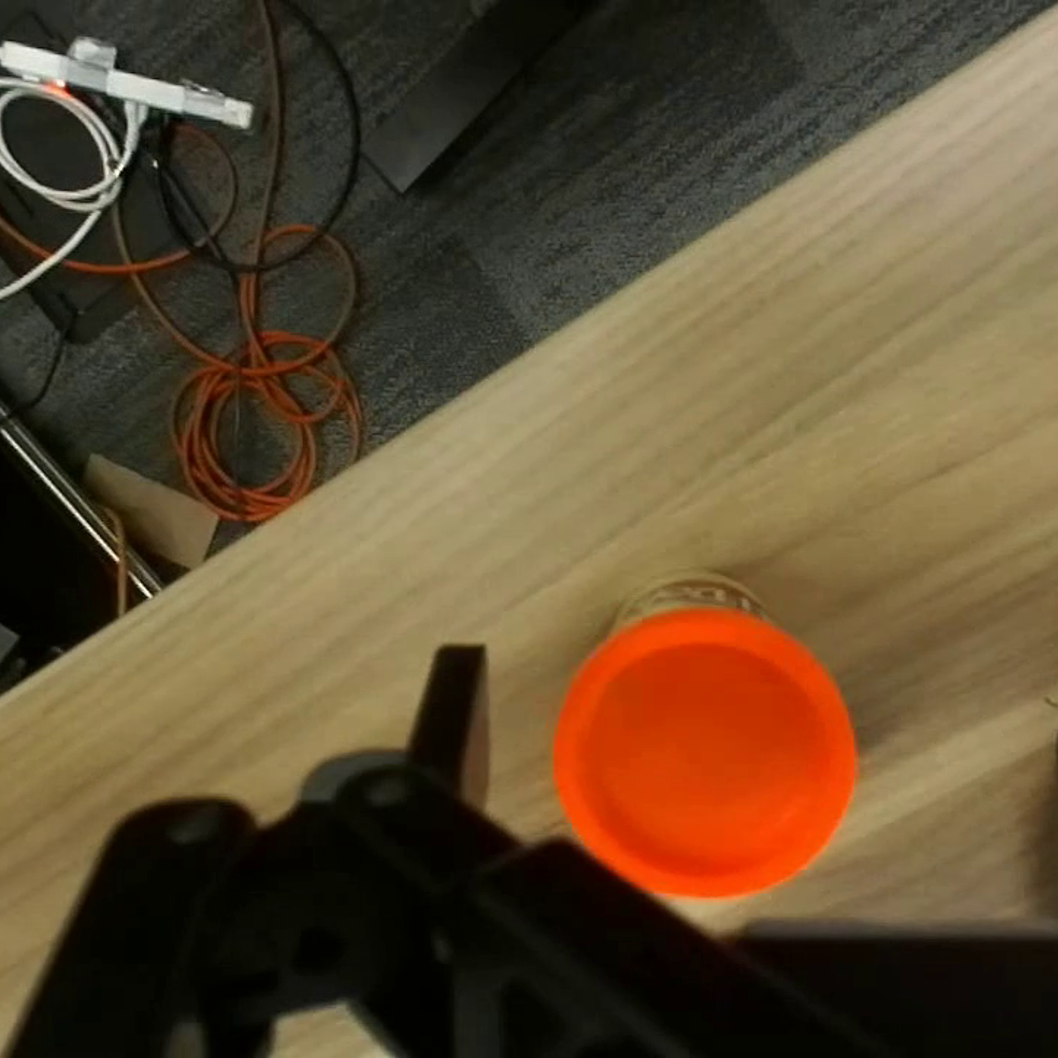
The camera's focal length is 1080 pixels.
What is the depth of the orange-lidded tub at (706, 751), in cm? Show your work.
Real span ≈ 5.2 cm
Edge pixels: (594, 648), (812, 860)
Apparent span = √((812 - 594)² + (860 - 648)²) = 304 px
Distance from the camera = focal length × real span / apparent span = 1080 × 5.2 / 304 = 18.5 cm
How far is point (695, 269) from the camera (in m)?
0.216
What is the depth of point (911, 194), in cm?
20.9
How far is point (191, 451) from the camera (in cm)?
136.1
